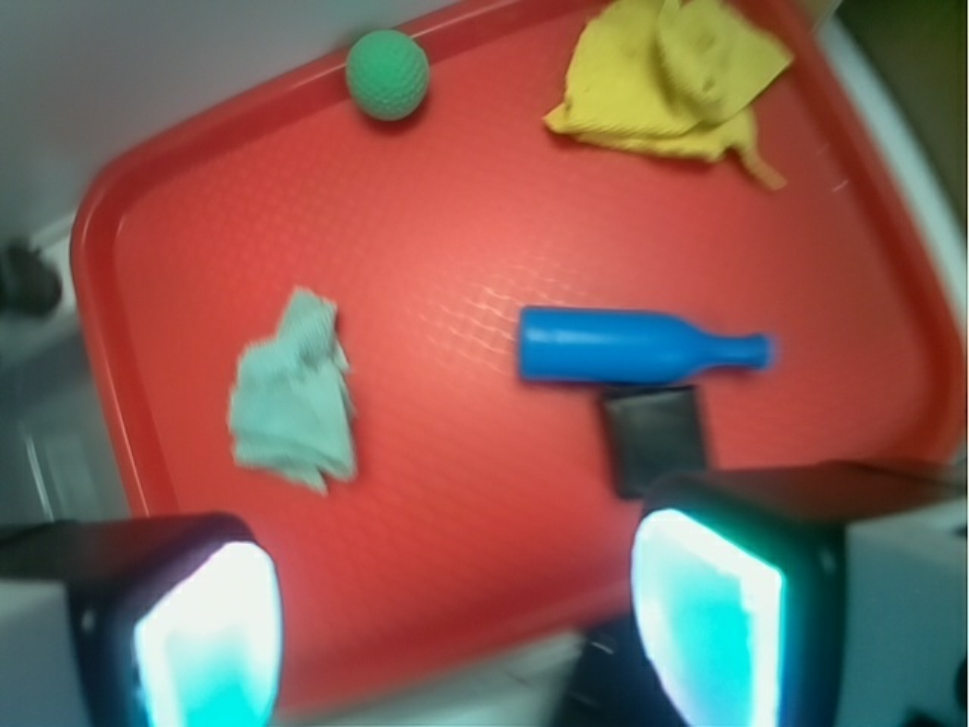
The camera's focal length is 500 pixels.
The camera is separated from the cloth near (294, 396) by 23 centimeters.
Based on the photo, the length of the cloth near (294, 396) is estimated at 9 centimeters.
